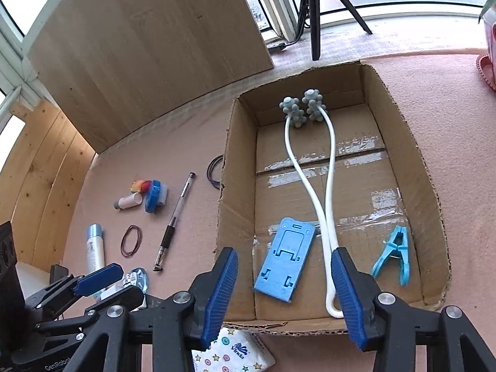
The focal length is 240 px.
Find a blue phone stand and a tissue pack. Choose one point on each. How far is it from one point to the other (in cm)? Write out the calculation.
Blue phone stand: pixel (286, 259), depth ≈ 21.0 cm
Tissue pack: pixel (230, 362), depth ≈ 16.5 cm
Gap across the image ≈ 10.2 cm
Depth gap = 21.0 − 16.5 = 4.5 cm
Straight-line distance = √(gap across the image² + depth gap²) = √(10.2² + 4.5²) = 11.1 cm
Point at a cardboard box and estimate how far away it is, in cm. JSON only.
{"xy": [427, 171], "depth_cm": 15.2}
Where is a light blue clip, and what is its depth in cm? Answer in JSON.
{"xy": [394, 255], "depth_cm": 18.2}
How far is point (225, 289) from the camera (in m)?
0.090
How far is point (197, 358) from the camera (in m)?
0.174
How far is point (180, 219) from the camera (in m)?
0.296
